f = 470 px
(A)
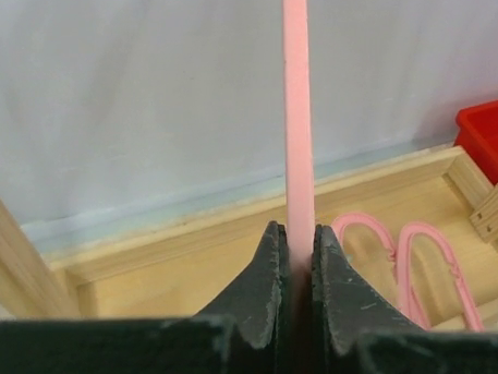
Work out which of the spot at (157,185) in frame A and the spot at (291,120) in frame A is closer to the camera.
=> spot at (291,120) in frame A
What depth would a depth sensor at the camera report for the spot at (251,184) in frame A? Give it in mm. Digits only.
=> 702
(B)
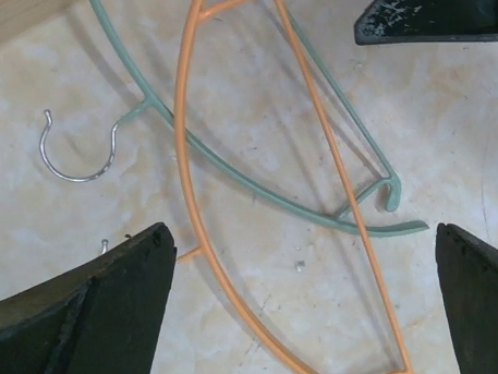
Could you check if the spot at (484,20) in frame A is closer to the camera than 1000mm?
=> Yes.
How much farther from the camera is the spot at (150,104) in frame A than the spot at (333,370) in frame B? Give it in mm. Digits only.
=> 165
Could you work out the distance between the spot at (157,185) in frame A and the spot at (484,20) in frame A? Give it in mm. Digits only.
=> 503
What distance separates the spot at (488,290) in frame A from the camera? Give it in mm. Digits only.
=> 583
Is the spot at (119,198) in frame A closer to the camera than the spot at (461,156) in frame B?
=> No.
